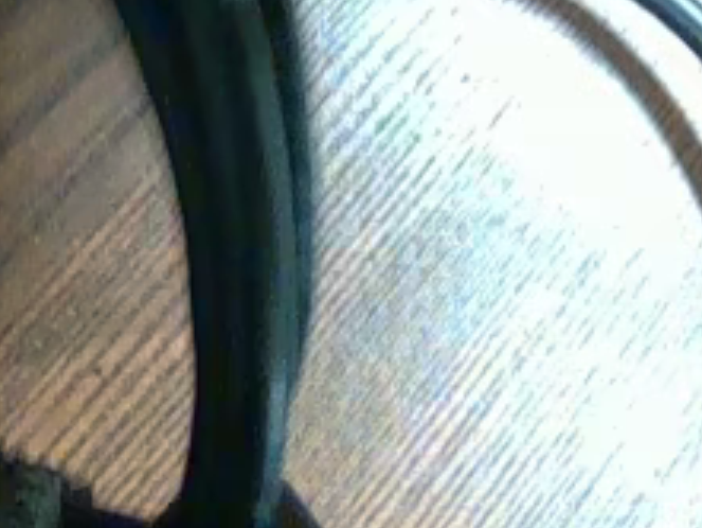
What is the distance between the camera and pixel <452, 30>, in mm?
Its depth is about 149 millimeters.
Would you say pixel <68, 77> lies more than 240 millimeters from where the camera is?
No
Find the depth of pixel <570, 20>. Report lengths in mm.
Estimated at 161 millimeters.
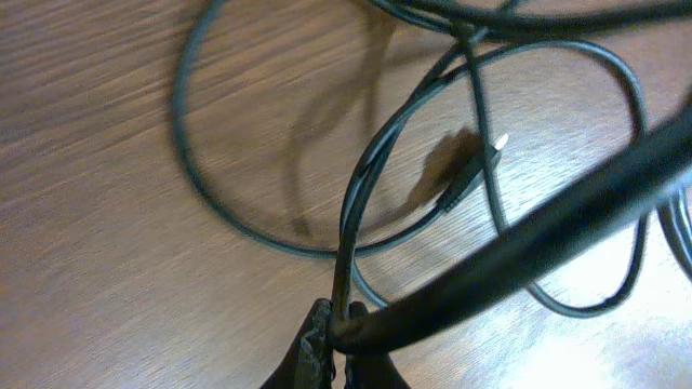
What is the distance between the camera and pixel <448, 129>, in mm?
Its depth is about 197 millimeters.
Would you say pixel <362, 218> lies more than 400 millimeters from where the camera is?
No
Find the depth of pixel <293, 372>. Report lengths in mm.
Estimated at 59 millimeters.
